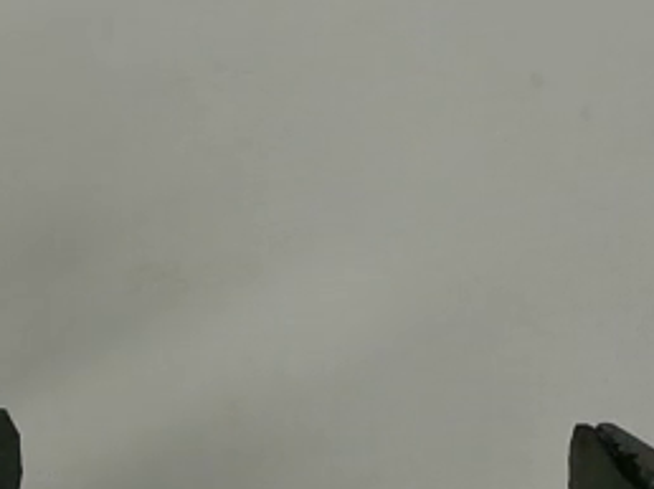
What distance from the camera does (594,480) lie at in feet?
0.445

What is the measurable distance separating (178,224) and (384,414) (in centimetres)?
13.1

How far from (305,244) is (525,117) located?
166 millimetres

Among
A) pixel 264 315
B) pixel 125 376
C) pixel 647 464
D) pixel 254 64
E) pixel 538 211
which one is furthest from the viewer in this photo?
pixel 538 211

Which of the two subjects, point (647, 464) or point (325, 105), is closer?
point (647, 464)

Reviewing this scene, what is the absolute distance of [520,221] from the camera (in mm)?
540

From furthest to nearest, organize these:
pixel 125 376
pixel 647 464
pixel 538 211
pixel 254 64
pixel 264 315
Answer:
pixel 538 211
pixel 254 64
pixel 264 315
pixel 125 376
pixel 647 464

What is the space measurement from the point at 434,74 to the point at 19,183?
23.3 centimetres

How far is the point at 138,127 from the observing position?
0.454 m

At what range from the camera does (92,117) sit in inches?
17.53

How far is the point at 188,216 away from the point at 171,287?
35 mm

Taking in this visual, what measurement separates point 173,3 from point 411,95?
0.133m

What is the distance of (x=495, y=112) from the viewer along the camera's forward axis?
0.554m

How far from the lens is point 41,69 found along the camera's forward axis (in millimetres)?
441

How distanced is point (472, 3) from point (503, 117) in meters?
0.069

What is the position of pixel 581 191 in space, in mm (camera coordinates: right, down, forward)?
(145, -30, 567)

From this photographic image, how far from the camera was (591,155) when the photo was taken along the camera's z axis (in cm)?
57.9

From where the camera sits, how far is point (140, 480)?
0.407 m

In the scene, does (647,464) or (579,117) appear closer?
(647,464)

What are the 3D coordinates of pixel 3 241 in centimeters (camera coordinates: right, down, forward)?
(-13.3, -0.1, 41.1)

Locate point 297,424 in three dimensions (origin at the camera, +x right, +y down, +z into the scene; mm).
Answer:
(-13, 82, 446)

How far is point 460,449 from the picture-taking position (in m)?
0.481

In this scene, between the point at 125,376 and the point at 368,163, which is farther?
the point at 368,163
